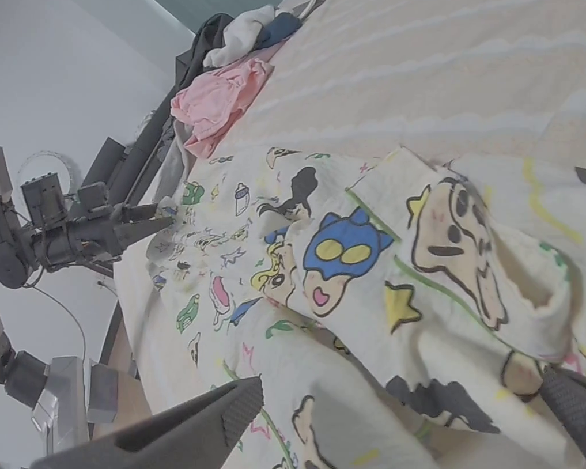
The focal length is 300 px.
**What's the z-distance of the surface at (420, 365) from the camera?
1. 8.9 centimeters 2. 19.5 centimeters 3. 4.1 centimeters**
1

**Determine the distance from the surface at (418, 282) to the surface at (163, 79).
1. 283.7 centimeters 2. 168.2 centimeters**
1

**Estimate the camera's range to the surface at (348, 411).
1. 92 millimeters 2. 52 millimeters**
1

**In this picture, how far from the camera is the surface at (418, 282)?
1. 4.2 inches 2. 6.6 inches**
1

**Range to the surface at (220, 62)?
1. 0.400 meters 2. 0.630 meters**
2

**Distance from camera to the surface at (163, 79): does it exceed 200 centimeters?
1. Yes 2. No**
1

